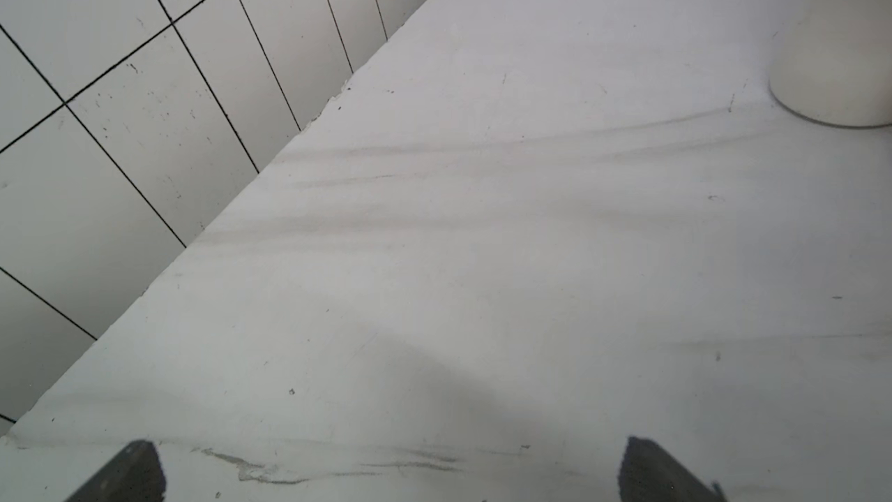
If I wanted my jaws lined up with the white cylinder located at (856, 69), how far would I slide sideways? Right 0.205 metres
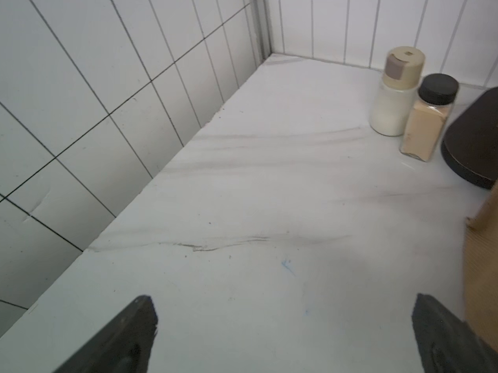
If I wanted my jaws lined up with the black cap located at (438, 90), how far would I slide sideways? Right 0.186 metres
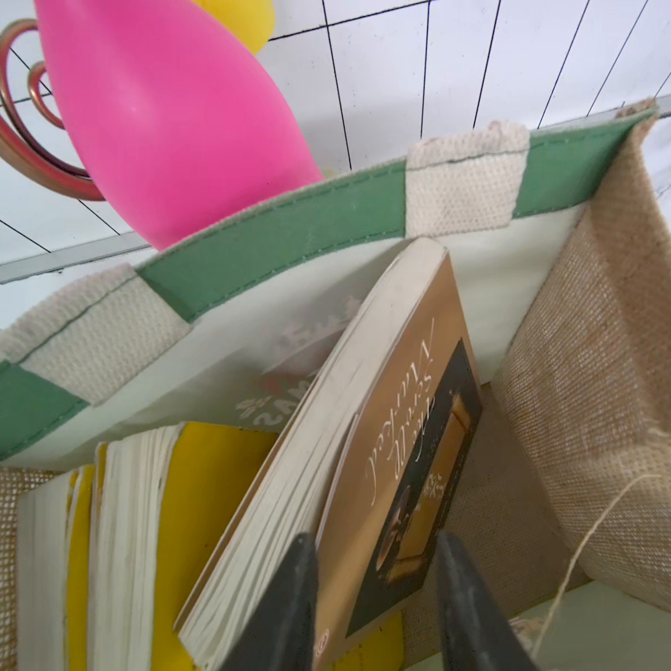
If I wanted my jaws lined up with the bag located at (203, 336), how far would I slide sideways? Left 0.058 metres
